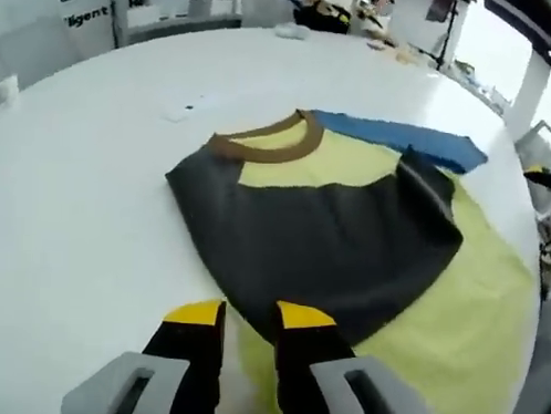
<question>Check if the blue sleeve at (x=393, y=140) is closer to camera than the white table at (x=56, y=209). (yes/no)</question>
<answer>no</answer>
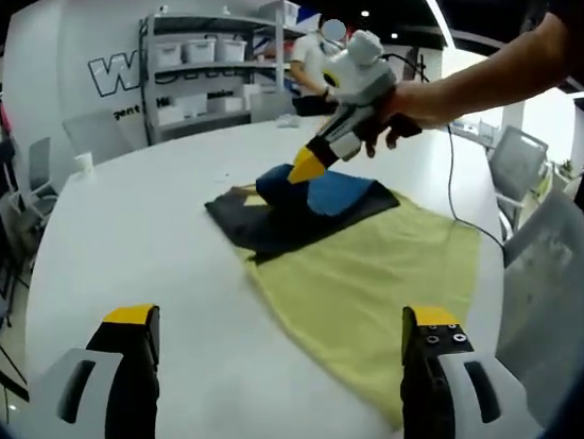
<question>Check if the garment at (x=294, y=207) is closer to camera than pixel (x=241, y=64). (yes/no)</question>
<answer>yes</answer>
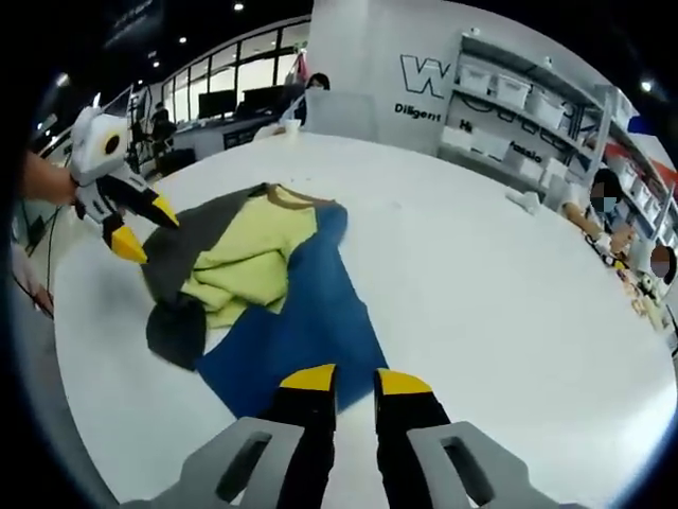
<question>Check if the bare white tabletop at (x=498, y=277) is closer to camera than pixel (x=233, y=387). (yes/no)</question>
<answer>no</answer>
